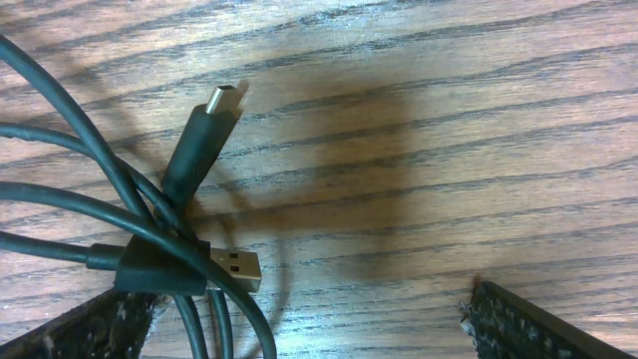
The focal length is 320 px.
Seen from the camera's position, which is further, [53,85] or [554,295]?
[554,295]

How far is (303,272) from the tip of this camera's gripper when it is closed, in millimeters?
8

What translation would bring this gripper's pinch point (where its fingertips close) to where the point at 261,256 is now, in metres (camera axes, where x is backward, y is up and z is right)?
(-0.001, 0.011, -0.016)

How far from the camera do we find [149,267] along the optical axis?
0.246 feet

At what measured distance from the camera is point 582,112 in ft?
0.277

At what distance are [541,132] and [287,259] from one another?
0.258 ft

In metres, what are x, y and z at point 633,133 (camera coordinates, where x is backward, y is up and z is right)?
(-0.085, 0.012, 0.084)

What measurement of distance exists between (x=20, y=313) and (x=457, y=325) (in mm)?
139

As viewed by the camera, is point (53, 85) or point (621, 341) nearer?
point (53, 85)

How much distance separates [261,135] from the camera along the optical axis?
88 mm

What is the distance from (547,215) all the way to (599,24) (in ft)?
0.165

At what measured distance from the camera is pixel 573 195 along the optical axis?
0.089 m

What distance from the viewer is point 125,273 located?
74 mm

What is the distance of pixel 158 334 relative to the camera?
104 millimetres

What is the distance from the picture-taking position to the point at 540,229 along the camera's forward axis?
92mm

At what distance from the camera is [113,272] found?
0.099 metres

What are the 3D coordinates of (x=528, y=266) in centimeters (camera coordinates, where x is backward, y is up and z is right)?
(-9.5, -2.6, 6.3)

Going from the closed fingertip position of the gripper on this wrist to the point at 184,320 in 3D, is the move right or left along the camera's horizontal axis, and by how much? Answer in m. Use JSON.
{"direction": "left", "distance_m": 0.038}

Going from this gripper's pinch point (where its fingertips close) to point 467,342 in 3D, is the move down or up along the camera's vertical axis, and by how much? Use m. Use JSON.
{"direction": "down", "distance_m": 0.017}

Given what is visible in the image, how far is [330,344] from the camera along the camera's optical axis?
0.336ft

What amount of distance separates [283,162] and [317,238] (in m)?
0.025

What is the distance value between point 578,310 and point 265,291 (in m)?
0.096

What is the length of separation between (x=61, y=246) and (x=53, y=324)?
29mm

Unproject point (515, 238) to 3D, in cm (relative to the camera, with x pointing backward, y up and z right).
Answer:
(-9.3, -1.8, 5.8)
